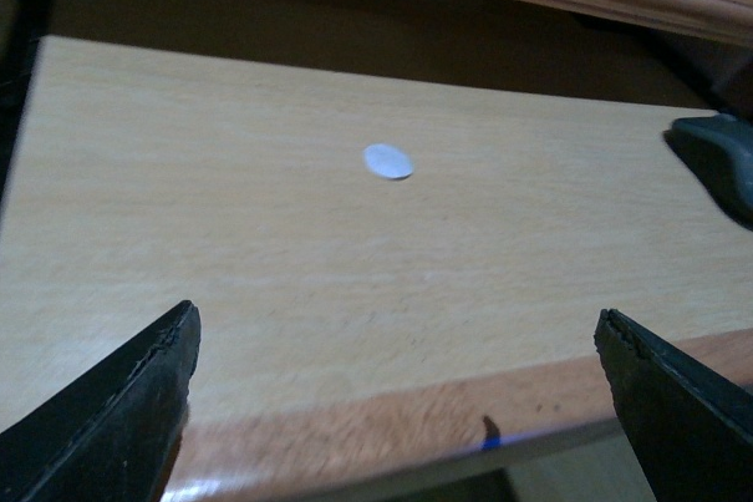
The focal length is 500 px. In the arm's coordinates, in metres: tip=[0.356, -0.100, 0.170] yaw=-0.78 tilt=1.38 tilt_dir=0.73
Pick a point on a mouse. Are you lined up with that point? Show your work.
Mouse: at (712, 145)
Going straight down, the gripper lands at: (339, 416)
Error right in the image: about 0.250 m
Error up in the image: about 0.218 m
Image right, in the arm's axes = (cos(yaw), sin(yaw)) = (cos(-0.78), sin(-0.78)) = (0.711, -0.703)
Image up, in the arm's axes = (-sin(yaw), cos(yaw)) = (0.703, 0.711)
Move = error right * image right + error up * image up = 0.250 * (0.711, -0.703) + 0.218 * (0.703, 0.711) = (0.331, -0.021) m
New position = tip + move = (0.356, -0.100) + (0.331, -0.021) = (0.687, -0.121) m
Distance to move = sqrt(0.331^2 + (-0.021)^2) = 0.332 m
Lined up (within 0.02 m)? 0.332 >= 0.02, so no
